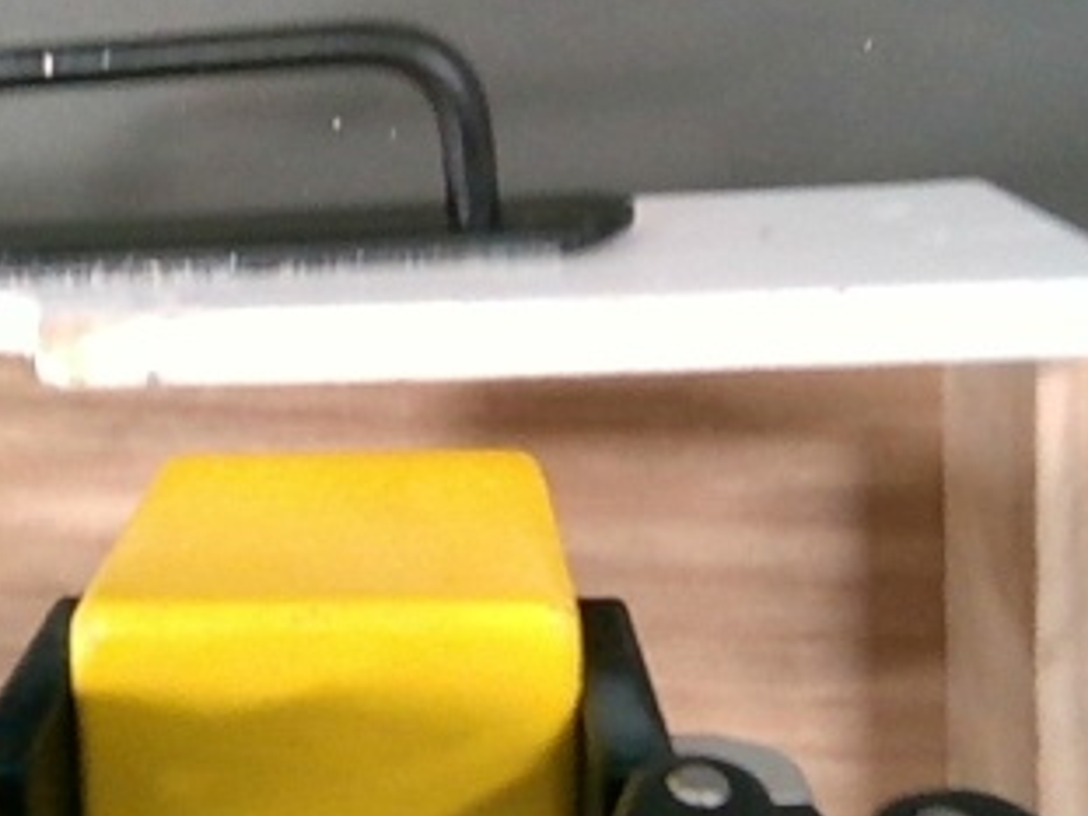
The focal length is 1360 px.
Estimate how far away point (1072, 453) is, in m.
0.182
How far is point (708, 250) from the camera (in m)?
0.194
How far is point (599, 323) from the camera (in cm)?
16.7
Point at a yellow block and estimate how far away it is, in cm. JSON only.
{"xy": [327, 642], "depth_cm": 13.1}
